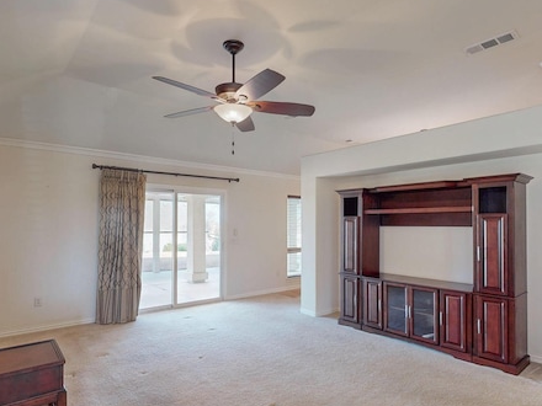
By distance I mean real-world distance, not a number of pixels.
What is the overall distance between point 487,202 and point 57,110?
194 inches

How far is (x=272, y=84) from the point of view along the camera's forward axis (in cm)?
240

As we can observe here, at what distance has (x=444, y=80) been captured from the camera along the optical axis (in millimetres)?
3691

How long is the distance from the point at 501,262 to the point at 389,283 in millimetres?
1281

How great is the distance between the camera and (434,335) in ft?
12.8

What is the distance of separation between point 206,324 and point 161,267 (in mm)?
1618

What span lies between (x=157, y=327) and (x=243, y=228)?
260 centimetres

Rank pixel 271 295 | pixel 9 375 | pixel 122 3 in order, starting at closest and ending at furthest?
pixel 9 375, pixel 122 3, pixel 271 295

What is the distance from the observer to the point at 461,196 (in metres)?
4.30

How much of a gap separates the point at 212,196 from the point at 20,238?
2.99 metres

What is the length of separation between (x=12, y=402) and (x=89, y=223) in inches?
141

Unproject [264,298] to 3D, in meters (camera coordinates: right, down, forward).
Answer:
(-0.13, 1.84, 6.72)

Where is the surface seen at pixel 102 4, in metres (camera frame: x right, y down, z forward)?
(-1.08, -1.27, 2.37)

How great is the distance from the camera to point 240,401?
2797mm

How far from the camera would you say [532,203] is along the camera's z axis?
144 inches

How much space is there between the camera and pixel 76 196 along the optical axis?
16.8 feet

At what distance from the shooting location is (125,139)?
513 cm

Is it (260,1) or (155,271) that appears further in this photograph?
(155,271)

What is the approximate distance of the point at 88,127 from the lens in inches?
185

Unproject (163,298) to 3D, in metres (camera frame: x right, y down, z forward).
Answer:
(-1.88, 1.68, 6.16)

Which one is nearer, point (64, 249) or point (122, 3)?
point (122, 3)

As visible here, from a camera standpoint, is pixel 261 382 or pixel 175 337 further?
pixel 175 337

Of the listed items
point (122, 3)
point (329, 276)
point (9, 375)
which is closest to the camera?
point (9, 375)
